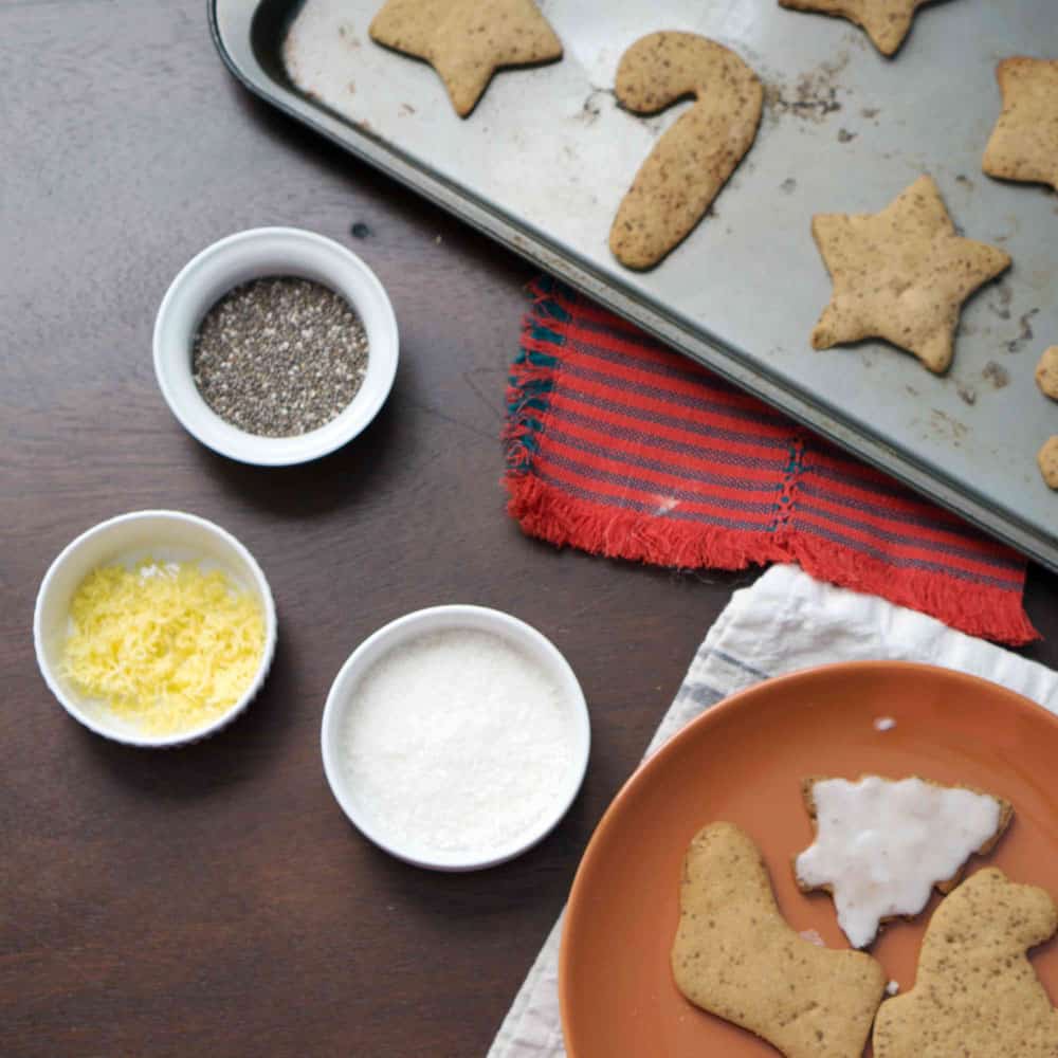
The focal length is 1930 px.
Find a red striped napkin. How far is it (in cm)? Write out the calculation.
Location: (722, 477)
Edges: (510, 384), (1035, 630)
Apparent size = √((1035 - 510)² + (630 - 384)²) = 580 px
Real size ≈ 19.7 cm
Distance from the camera = focal length · real size / apparent size = 1930 · 19.7 / 580 = 65.6 cm
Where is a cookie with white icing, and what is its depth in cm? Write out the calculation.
Location: (891, 845)
Edges: (796, 875), (1011, 807)
Apparent size = √((1011 - 796)² + (875 - 807)²) = 225 px
Real size ≈ 7.2 cm
Distance from the camera = focal length · real size / apparent size = 1930 · 7.2 / 225 = 61.8 cm
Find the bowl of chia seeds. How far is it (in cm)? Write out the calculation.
Location: (276, 346)
Edges: (156, 363), (395, 329)
Apparent size = √((395 - 156)² + (363 - 329)²) = 241 px
Real size ≈ 8.2 cm
Distance from the camera = focal length · real size / apparent size = 1930 · 8.2 / 241 = 65.7 cm
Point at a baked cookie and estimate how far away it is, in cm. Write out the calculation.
Location: (686, 141)
Edges: (650, 266), (707, 39)
Apparent size = √((707 - 650)² + (266 - 39)²) = 234 px
Real size ≈ 8.0 cm
Distance from the camera = focal length · real size / apparent size = 1930 · 8.0 / 234 = 66.0 cm
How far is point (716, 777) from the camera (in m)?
0.626
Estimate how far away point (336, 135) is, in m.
0.663
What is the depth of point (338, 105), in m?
0.682
